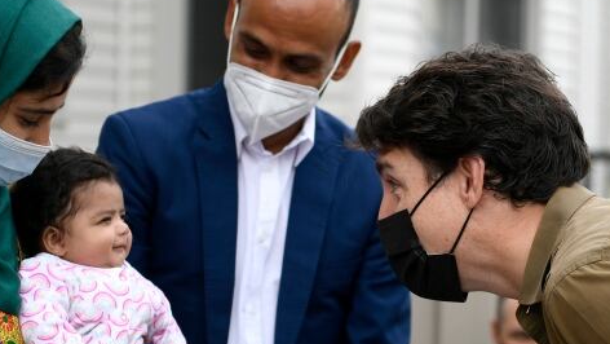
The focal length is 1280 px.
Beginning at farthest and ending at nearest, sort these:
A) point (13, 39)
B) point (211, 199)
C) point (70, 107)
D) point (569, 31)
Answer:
1. point (569, 31)
2. point (70, 107)
3. point (211, 199)
4. point (13, 39)

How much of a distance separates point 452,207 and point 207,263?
0.72 metres

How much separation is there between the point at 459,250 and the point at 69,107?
4868mm

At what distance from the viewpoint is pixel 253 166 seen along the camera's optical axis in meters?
3.35

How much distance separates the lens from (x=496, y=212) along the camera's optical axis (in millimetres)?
2691

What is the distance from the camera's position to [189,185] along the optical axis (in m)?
3.22

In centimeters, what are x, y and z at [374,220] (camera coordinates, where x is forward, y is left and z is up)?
(332, -18, -13)

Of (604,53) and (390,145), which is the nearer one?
(390,145)

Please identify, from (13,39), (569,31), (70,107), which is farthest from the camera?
(569,31)

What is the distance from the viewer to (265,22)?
3.28 meters

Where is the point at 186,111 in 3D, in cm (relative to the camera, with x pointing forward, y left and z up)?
(335, 31, 16)

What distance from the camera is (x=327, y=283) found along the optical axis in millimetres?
3241

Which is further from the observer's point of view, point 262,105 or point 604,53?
point 604,53

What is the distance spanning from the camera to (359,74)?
7.91 m

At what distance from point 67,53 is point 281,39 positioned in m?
0.89

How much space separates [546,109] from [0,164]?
1.12 metres

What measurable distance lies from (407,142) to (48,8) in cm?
81

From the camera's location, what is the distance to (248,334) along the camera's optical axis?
320 centimetres

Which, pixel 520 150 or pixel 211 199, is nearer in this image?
pixel 520 150

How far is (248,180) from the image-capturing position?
10.9 ft

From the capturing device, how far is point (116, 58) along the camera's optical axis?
7738mm

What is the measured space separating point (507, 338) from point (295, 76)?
2688mm

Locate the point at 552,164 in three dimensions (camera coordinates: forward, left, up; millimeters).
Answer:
(2656, -505, 14)
